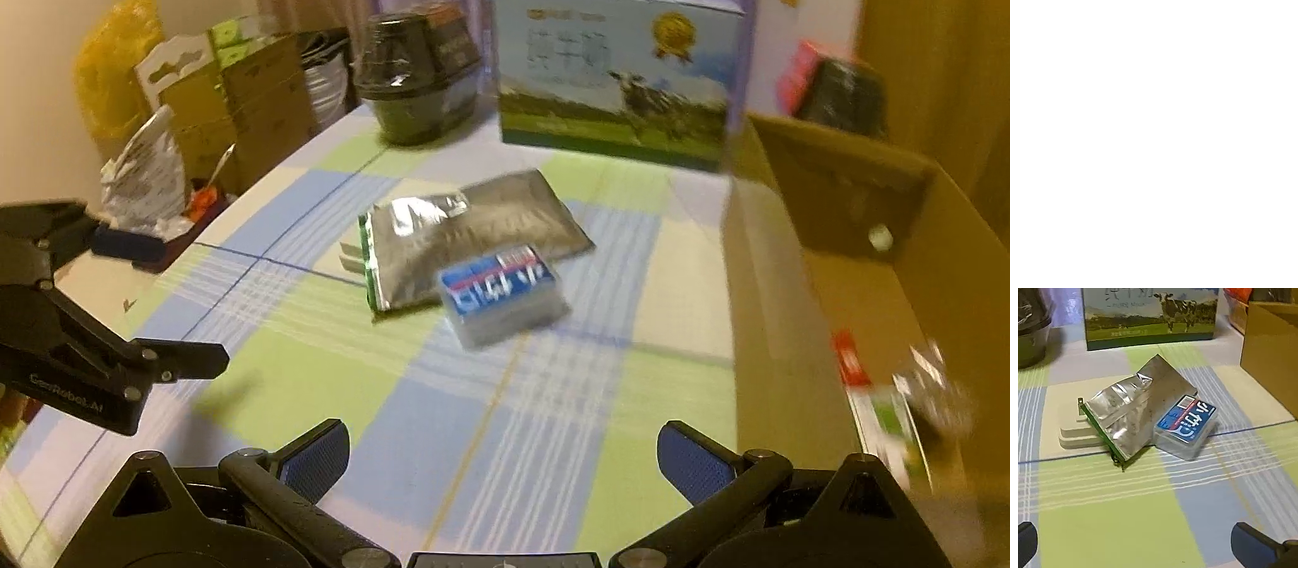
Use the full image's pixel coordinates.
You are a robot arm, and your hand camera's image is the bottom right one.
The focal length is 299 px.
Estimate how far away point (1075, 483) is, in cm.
32.7
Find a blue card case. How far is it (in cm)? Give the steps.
Pixel: (1186, 426)
Edge pixels: (1165, 414), (1205, 438)
Span in the image = sqrt((1205 - 1165)^2 + (438 - 414)^2) = 47 px
True span: about 5.7 cm
Distance from the camera = focal length * true span / span in the image = 299 * 5.7 / 47 = 36.3 cm
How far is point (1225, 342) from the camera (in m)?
0.600
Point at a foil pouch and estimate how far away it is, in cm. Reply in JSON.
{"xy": [1129, 411], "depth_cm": 35.0}
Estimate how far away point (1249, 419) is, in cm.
40.8
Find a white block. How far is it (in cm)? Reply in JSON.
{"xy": [1071, 429], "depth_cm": 35.2}
